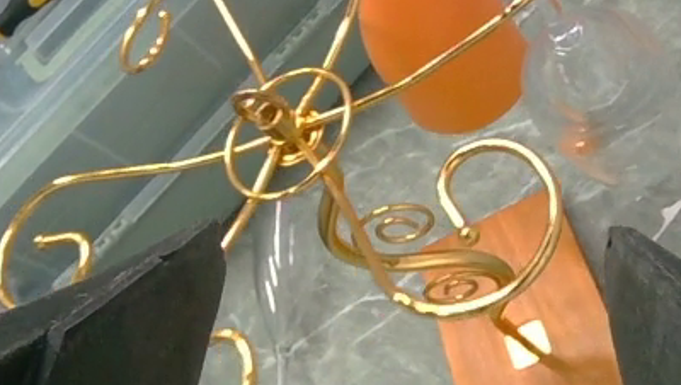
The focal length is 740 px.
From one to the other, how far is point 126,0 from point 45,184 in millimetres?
157

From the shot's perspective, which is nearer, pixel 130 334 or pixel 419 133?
pixel 130 334

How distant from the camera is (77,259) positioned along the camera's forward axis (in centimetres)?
65.6

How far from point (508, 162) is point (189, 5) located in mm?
282

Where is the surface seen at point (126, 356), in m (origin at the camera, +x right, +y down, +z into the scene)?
(-0.030, 0.023, 0.111)

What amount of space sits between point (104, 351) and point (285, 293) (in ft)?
1.864

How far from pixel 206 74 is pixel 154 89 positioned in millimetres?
43

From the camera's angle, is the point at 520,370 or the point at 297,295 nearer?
the point at 520,370

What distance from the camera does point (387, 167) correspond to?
666 millimetres

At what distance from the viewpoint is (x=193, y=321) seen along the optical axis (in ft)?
0.455

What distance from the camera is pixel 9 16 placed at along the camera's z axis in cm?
66.0

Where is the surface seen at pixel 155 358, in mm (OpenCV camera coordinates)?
(-28, 26, 121)

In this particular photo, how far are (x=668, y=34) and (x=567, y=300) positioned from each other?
0.789ft

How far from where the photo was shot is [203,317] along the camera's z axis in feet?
0.469

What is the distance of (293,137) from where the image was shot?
280mm

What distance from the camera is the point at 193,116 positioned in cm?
63.7

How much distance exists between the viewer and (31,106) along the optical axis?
0.603m

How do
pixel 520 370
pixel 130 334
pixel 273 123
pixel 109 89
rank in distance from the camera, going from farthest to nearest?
pixel 109 89 → pixel 520 370 → pixel 273 123 → pixel 130 334

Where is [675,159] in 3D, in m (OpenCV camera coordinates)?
(0.250, -0.024, 0.524)

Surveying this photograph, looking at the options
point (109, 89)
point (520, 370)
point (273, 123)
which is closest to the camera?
point (273, 123)

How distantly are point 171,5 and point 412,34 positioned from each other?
277 mm

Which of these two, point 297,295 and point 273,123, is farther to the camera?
point 297,295

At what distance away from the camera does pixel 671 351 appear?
0.100 meters
